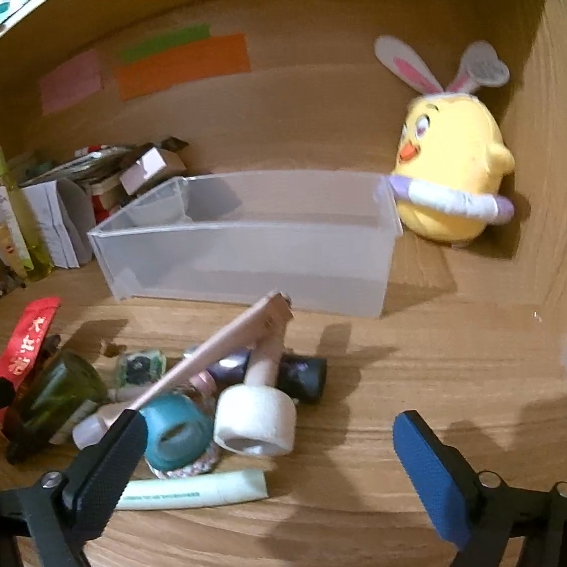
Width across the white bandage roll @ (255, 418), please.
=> approximately 38 millimetres
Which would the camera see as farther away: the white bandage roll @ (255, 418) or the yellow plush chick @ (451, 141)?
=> the yellow plush chick
